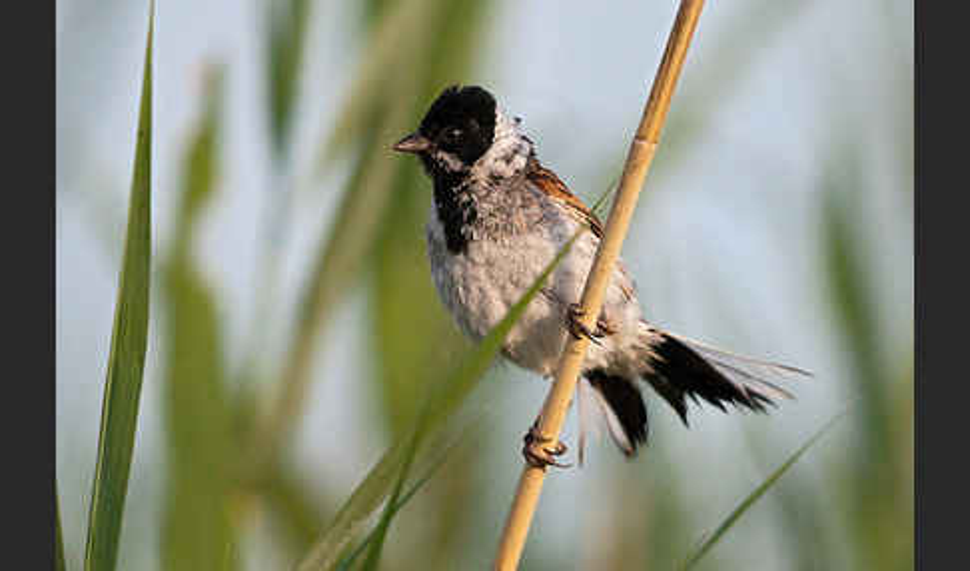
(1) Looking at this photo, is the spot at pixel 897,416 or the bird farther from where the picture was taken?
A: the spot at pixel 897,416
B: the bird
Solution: B
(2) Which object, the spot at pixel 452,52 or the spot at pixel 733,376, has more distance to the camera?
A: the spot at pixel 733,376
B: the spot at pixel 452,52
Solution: A
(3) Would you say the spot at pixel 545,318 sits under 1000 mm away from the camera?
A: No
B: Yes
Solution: B
